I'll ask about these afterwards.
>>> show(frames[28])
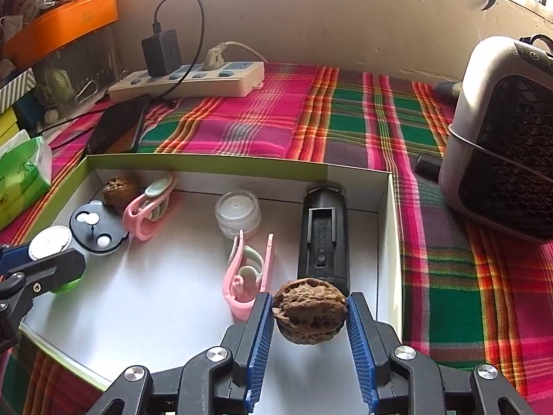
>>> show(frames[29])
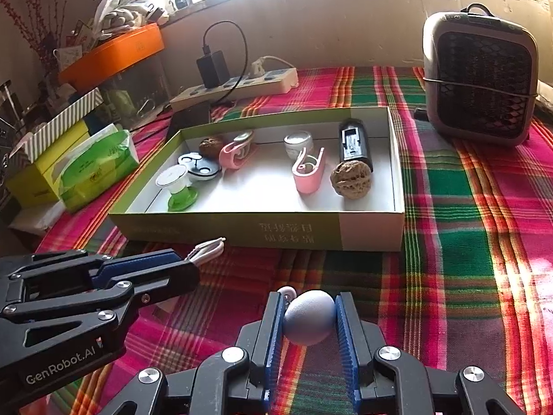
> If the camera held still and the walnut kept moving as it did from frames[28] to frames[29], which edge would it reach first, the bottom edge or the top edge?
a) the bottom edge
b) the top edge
b
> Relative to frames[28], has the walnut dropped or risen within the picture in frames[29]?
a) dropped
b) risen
b
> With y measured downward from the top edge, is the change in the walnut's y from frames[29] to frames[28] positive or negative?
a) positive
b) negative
a
